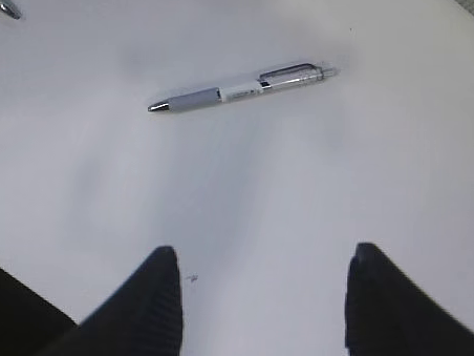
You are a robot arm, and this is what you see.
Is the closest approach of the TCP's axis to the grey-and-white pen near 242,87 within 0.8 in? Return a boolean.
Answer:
false
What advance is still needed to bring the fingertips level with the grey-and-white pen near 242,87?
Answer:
11.1 in
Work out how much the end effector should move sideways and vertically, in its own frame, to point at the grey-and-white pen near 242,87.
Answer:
left by 0.4 in / down by 1.8 in
